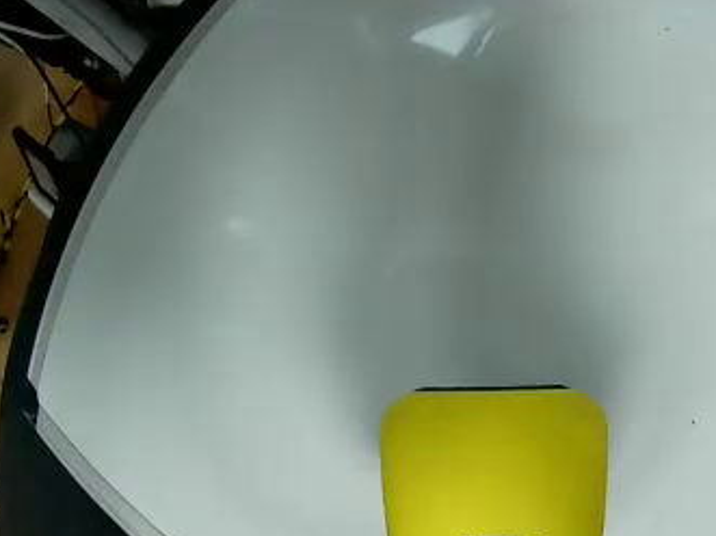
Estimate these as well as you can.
1. Quick one: depth of the point at (336,275)? (in cm)
17.2 centimetres
2. The point at (128,461): more than 40 centimetres from the lens or not?
no
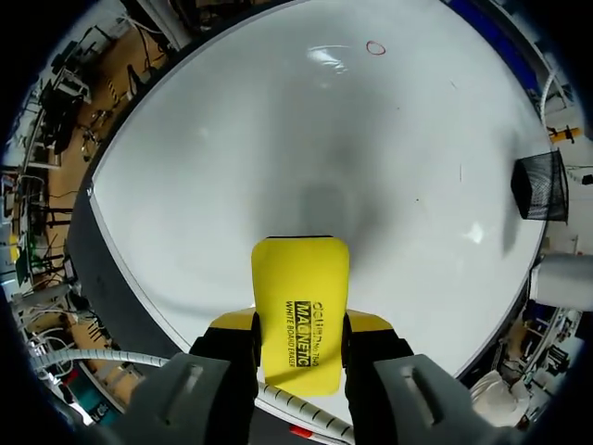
3. Quick one: depth of the point at (426,218)? (in cm)
14.9 centimetres
4. The point at (450,318): more than 30 centimetres from the lens or not?
no
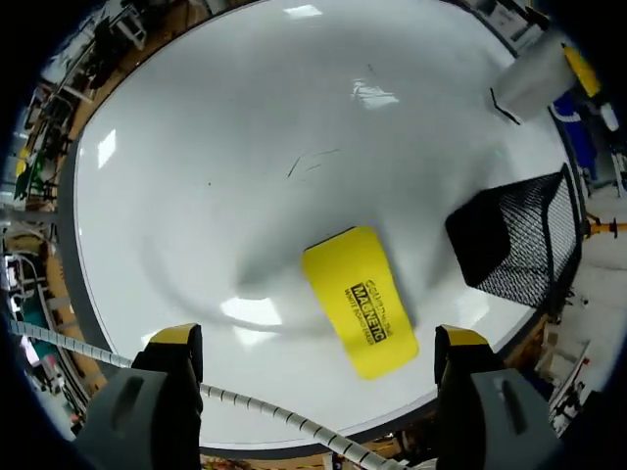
5. Quick one: depth of the point at (157,312)? (in cm)
14.9 centimetres
6. The point at (372,323): more than 30 centimetres from the lens or not?
no
